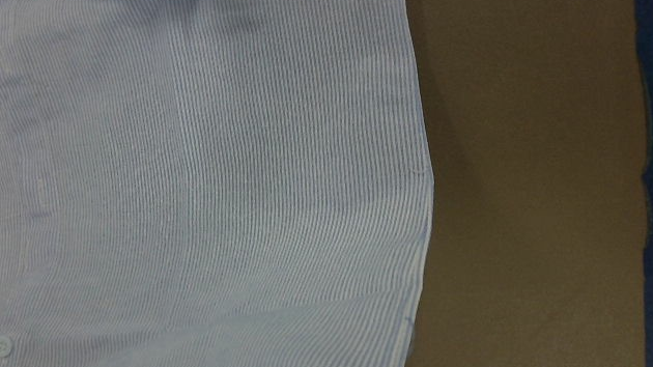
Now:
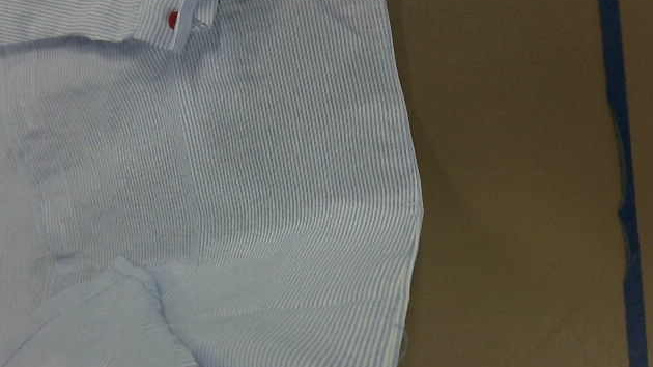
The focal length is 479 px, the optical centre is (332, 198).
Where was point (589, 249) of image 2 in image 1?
[607, 215]
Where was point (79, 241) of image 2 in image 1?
[58, 198]
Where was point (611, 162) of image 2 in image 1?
[635, 121]
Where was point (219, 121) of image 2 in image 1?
[213, 71]
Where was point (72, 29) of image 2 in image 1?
out of view
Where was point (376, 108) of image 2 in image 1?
[384, 59]
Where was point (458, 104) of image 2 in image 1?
[473, 56]
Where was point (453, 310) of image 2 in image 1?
[459, 279]
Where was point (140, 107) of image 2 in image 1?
[127, 54]
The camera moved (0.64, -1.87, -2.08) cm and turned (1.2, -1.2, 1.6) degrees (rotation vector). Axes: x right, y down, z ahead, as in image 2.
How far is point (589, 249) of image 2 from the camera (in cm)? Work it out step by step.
Same point in image 1: (607, 215)
Lens distortion: small
With the camera's turn undone = (607, 215) rotated by (-1.2, 1.2, -1.6) degrees = (621, 217)
Disparity in x = 621 - 589 = 32 px
Pixels from centre = 621 - 332 = 289 px
Depth = (focal length * move right - pixels from centre * move ahead) / disparity = (479 * 0.64 - 289 * (-2.08)) / 32 = (306.56 - (-601.12)) / 32 = 907.68 / 32 = 28.4 cm
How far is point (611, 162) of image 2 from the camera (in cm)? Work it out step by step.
Same point in image 1: (635, 121)
Lens distortion: small
With the camera's turn undone = (635, 121) rotated by (-1.2, 1.2, -1.6) degrees = (646, 122)
Disparity in y = 122 - 162 = -40 px
Pixels from centre = 122 - 198 = -76 px
Depth = (focal length * move down - pixels from centre * move ahead) / disparity = (479 * (-1.87) - (-76) * (-2.08)) / (-40) = (-895.73 - 158.08) / (-40) = -1053.81 / (-40) = 26.3 cm
